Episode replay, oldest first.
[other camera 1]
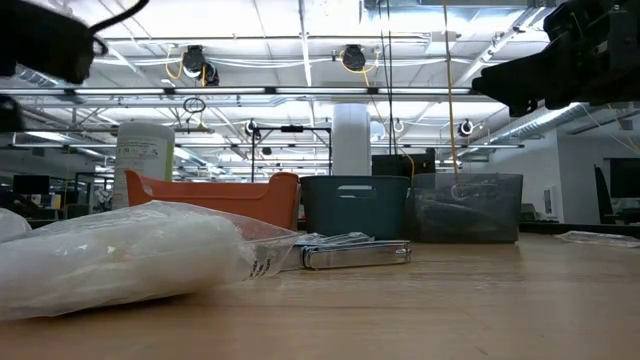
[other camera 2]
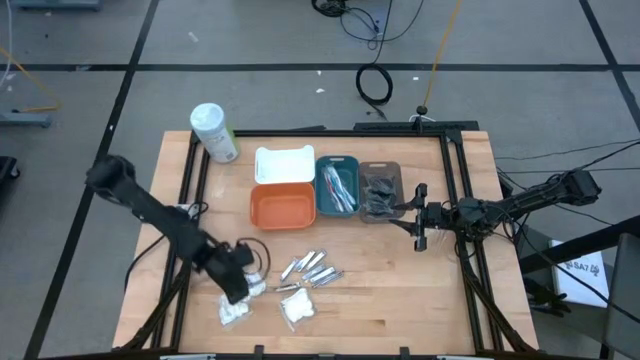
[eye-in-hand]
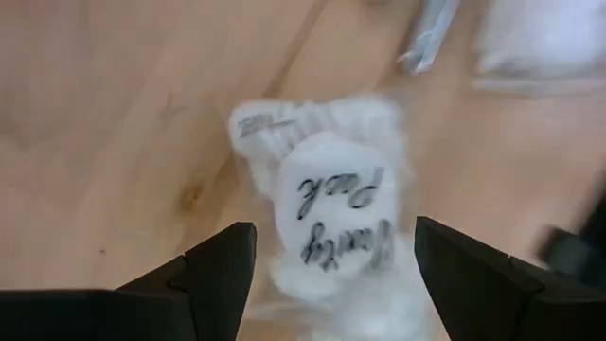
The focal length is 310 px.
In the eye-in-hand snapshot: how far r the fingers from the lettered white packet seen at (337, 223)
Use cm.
The lettered white packet seen at (337, 223) lies roughly 1.5 centimeters from the fingertips.
